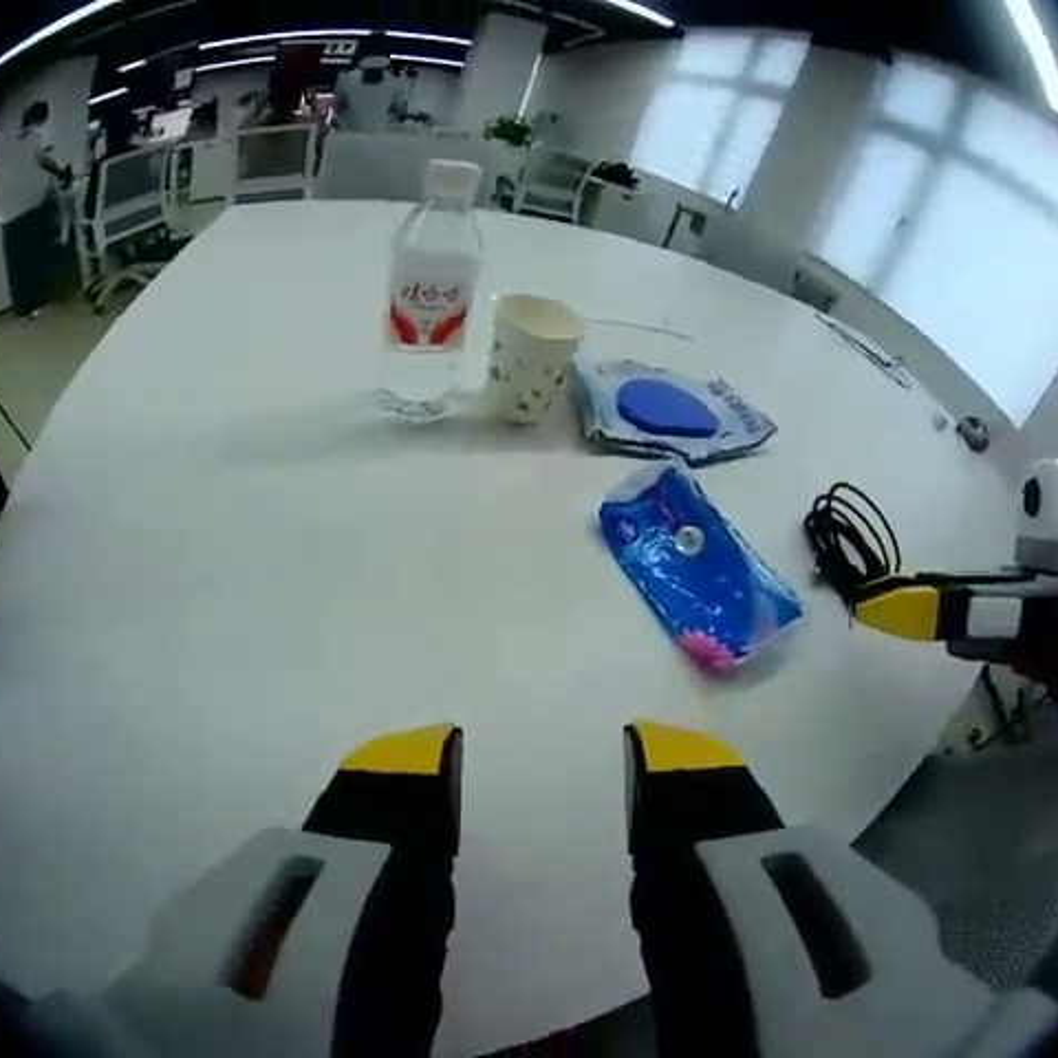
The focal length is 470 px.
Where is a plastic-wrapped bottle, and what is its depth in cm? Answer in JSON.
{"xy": [435, 265], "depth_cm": 22.6}
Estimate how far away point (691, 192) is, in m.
2.919
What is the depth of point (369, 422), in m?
0.299
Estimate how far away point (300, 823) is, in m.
0.138
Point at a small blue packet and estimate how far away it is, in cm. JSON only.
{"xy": [719, 600], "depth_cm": 25.6}
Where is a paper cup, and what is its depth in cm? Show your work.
Pixel: (538, 331)
Endpoints: (489, 356), (568, 363)
Span in pixels = √((568 − 489)² + (363 − 356)²) = 79 px
True span ≈ 5.4 cm
Depth = focal length × true span ÷ span in pixels = 470 × 5.4 ÷ 79 = 32.1 cm
